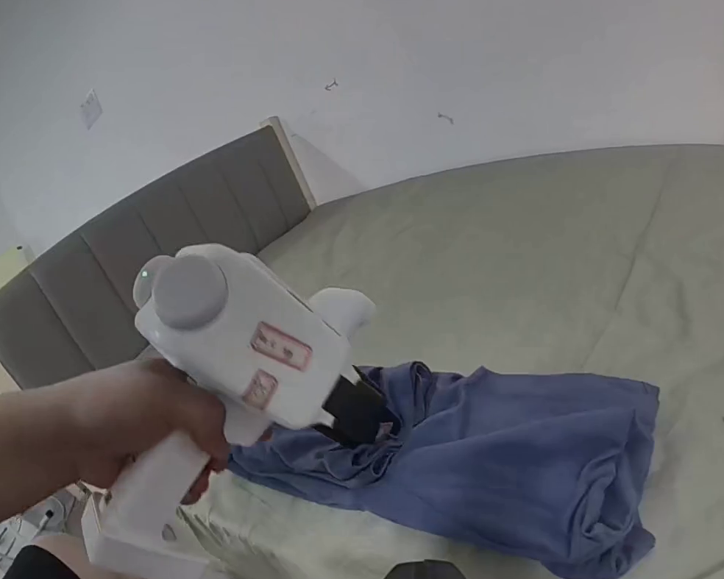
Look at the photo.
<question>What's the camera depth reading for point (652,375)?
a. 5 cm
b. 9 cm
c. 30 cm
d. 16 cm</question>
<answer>c.</answer>
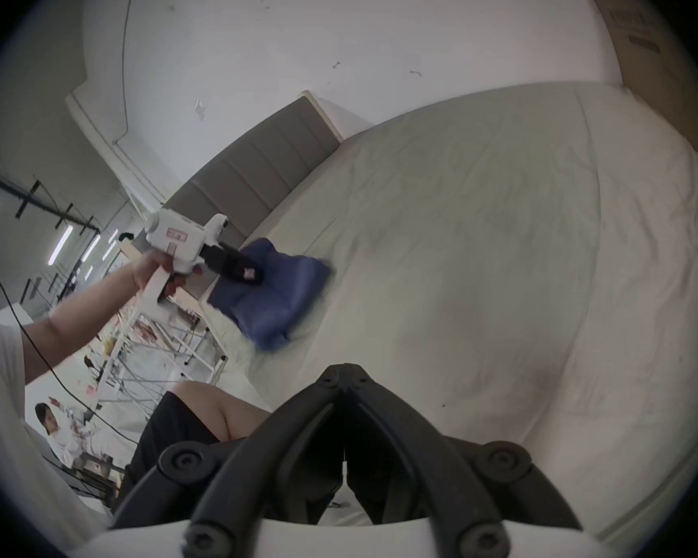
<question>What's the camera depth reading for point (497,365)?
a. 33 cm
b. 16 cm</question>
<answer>b.</answer>
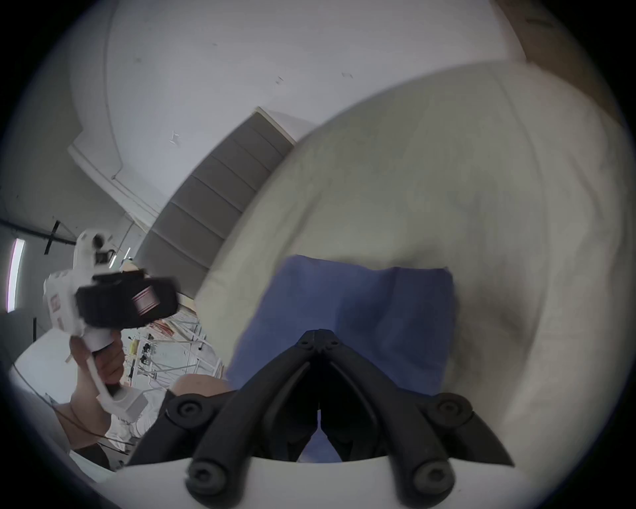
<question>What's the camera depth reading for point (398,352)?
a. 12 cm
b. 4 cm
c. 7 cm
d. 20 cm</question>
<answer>a.</answer>
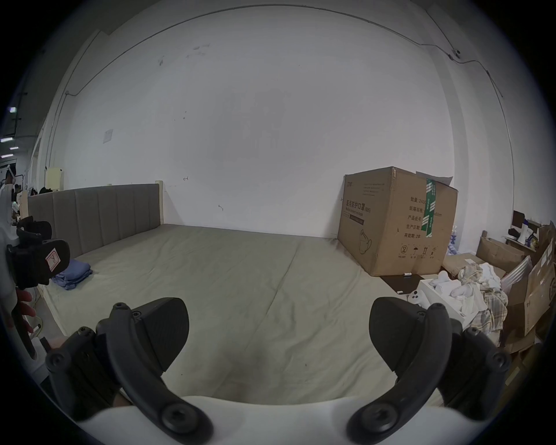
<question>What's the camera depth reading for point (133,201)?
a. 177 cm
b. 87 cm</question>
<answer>b.</answer>
